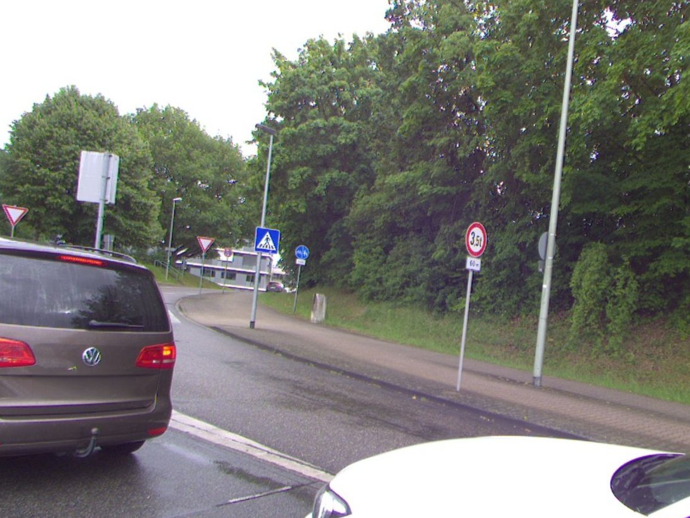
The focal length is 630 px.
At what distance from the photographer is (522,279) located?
2067 centimetres

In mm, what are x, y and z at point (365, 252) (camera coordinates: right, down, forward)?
(1002, -269, 29292)

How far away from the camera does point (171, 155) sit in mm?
75054

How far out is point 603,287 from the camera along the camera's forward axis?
16147 mm

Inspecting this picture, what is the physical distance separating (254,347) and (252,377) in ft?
17.1

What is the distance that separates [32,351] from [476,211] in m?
18.2

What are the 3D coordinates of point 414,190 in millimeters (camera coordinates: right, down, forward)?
(2780, -2570, 24719)

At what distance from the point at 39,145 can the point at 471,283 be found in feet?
143

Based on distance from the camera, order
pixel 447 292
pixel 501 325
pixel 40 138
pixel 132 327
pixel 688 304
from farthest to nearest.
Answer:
pixel 40 138 > pixel 447 292 > pixel 501 325 > pixel 688 304 > pixel 132 327

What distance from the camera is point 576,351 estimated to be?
672 inches

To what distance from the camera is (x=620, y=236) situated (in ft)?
59.0

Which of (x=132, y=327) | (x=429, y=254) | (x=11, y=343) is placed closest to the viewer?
(x=11, y=343)

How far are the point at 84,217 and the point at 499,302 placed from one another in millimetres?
44943

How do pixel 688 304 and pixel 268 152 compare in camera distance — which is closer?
pixel 688 304

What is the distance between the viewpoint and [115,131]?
192 ft

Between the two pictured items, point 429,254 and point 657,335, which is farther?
point 429,254

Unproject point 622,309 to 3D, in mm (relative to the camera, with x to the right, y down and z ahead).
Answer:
(7482, 1268, 16015)

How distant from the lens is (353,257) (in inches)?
1259

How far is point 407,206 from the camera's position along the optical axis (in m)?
23.8

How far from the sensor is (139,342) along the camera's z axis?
15.7 ft

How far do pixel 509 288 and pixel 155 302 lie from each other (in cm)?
1678

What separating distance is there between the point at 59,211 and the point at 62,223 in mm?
1955

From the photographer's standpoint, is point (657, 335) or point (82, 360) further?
point (657, 335)
